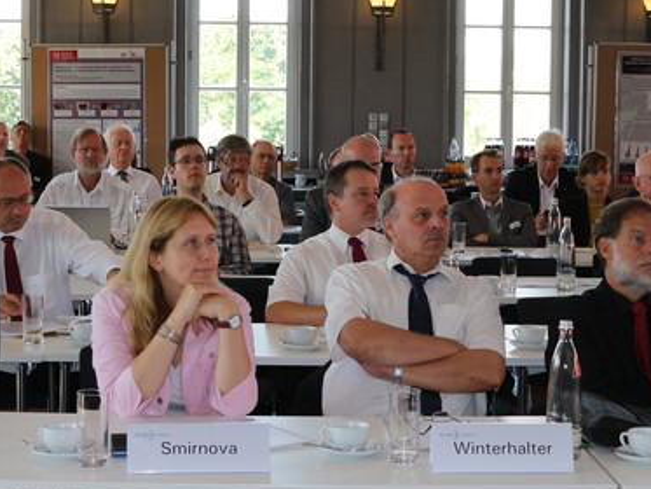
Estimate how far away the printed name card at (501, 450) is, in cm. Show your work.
Endpoints: (428, 447), (574, 447)
Real size ≈ 31.7 cm
Apparent size = 574 - 428 = 146 px
Focal length ≈ 1370 px
Distance = focal length × real size / apparent size = 1370 × 31.7 / 146 = 297.5 cm
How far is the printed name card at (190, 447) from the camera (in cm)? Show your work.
Endpoints: (126, 447), (270, 447)
Real size ≈ 31.2 cm
Apparent size = 270 - 126 = 144 px
Distance = focal length × real size / apparent size = 1370 × 31.2 / 144 = 296.8 cm
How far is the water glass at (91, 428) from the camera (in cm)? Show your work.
Endpoints: (91, 389), (94, 467)
Real size ≈ 17.2 cm
Apparent size = √((94 - 91)² + (467 - 389)²) = 78 px
Distance = focal length × real size / apparent size = 1370 × 17.2 / 78 = 302.1 cm
